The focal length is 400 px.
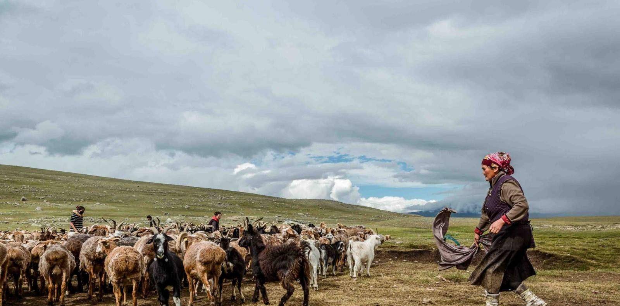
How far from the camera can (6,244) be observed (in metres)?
11.4

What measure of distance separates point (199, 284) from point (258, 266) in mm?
3355

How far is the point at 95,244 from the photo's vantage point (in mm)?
11539

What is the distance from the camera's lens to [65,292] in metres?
10.8

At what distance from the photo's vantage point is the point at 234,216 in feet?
227

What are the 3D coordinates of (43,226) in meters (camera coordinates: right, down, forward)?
(-25.56, 7.01, 38.56)

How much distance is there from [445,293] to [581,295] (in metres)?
3.52

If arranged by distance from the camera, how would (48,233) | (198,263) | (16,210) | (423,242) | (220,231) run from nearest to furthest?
(198,263)
(48,233)
(220,231)
(423,242)
(16,210)

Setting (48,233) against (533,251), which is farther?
(533,251)

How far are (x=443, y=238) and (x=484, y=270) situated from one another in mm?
1415

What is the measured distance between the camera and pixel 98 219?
49375 mm

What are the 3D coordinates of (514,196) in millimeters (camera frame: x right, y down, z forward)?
(3379, 722, 6656)

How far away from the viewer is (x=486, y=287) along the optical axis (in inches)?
270

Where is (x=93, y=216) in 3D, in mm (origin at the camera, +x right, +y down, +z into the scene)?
(-31743, 9219, 58844)

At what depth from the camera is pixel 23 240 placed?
1533 cm

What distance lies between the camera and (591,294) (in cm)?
1068

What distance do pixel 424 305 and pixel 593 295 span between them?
189 inches

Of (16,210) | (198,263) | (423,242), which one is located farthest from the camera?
(16,210)

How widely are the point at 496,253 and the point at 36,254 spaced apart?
12536 mm

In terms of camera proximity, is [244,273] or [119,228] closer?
[244,273]

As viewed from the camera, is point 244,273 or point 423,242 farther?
point 423,242

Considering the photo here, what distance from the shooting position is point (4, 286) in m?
10.8

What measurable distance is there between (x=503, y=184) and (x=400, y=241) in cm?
2171
